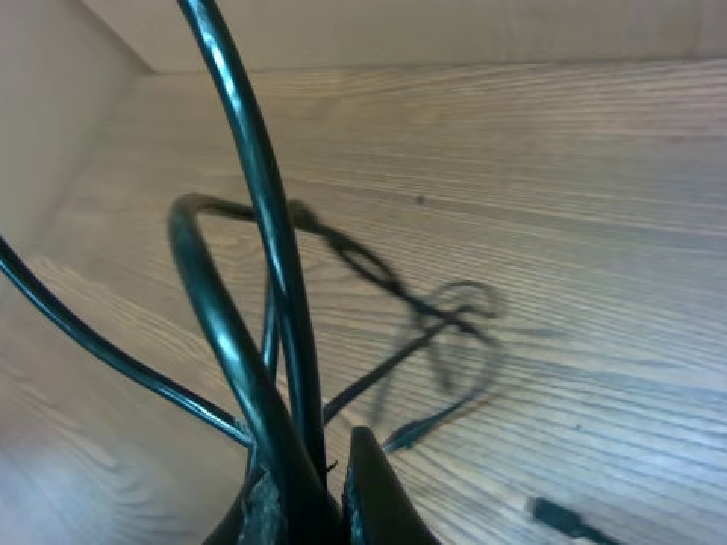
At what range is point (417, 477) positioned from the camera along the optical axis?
380 mm

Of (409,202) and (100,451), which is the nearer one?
(409,202)

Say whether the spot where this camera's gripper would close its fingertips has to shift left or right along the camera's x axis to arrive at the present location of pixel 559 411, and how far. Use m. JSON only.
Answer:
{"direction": "right", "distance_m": 0.144}

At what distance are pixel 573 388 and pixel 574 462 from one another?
1.97 inches

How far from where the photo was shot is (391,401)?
41.4 centimetres

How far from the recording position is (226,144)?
674mm

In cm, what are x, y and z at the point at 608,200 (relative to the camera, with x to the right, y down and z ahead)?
(19.4, -5.7, 40.0)

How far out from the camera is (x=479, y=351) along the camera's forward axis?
0.40 metres

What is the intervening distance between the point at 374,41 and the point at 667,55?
28.9 cm

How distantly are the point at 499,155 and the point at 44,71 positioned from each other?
761 mm

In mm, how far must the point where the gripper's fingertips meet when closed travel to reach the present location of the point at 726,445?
316

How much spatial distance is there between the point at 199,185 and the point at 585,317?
51.0 cm

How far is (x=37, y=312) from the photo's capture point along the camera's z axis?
28.79 inches

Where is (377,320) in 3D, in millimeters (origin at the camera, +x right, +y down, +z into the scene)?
(13, 43, 452)

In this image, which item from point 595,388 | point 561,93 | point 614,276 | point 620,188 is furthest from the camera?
point 561,93

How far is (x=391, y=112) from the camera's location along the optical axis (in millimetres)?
551

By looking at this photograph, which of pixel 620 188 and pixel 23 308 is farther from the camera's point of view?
pixel 23 308

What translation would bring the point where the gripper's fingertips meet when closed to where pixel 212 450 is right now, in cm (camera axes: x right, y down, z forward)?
(-14.3, 14.1, 38.1)

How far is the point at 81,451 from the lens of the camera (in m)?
0.56

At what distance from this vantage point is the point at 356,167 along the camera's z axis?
54.2cm

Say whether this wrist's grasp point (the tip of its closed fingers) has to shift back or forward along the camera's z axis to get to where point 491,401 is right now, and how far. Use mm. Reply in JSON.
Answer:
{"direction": "forward", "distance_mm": 283}

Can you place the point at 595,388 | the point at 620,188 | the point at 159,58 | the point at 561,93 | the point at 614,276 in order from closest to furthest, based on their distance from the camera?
the point at 595,388, the point at 614,276, the point at 620,188, the point at 561,93, the point at 159,58

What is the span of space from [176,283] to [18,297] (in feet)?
1.24

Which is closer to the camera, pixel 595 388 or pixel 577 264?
pixel 595 388

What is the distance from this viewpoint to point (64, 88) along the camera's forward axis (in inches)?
31.98

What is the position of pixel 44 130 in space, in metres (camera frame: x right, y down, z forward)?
(-0.544, -0.242, 0.805)

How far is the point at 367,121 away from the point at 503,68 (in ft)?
0.50
